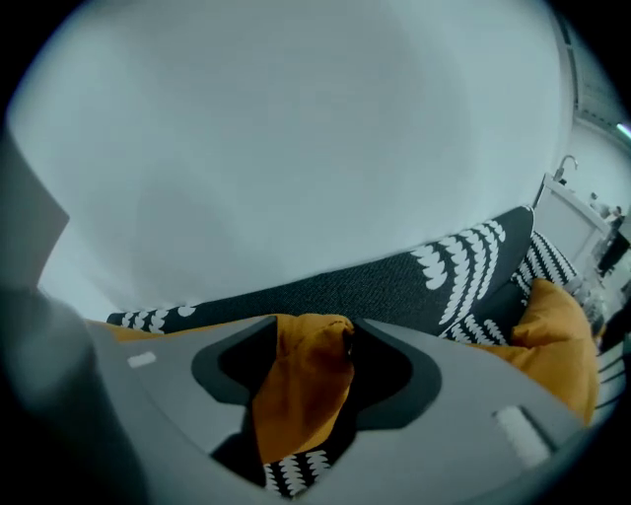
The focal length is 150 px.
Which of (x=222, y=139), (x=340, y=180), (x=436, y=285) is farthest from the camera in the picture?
(x=436, y=285)

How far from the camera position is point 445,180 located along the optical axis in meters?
0.160

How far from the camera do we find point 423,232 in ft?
0.687

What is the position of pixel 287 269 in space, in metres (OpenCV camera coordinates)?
(-0.037, 0.028, 0.194)

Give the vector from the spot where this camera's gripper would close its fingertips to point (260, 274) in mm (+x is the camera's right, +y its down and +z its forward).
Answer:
(-65, -18, 83)

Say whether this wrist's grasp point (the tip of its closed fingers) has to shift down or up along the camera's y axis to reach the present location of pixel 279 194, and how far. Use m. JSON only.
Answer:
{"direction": "up", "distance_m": 0.105}

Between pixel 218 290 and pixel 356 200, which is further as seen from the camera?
pixel 218 290

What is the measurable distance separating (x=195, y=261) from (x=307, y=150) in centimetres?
18.3

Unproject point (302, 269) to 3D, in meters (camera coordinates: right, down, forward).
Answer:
(-0.017, 0.028, 0.199)

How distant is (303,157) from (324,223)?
0.074 meters

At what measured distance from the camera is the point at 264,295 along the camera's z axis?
19.4 centimetres

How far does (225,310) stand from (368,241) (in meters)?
0.222

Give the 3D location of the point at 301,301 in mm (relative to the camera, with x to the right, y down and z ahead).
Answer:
(-18, 68, 184)

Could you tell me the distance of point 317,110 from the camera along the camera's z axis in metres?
0.100

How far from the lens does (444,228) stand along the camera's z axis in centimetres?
21.5

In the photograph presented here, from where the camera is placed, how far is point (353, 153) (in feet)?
0.413

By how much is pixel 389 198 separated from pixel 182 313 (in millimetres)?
341

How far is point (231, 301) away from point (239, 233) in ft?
0.358

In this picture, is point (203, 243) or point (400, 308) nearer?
point (203, 243)

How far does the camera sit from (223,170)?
112 mm

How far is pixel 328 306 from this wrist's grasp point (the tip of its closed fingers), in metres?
0.082

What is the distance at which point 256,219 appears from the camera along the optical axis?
0.484 feet

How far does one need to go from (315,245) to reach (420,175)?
0.159 meters

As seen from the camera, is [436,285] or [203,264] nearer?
[203,264]

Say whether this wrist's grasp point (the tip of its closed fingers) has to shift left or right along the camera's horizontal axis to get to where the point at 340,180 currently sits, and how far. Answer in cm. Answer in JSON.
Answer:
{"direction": "right", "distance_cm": 3.3}

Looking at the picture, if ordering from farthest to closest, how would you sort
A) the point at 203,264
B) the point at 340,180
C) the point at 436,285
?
the point at 436,285, the point at 203,264, the point at 340,180

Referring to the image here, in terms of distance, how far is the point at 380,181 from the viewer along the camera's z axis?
149 mm
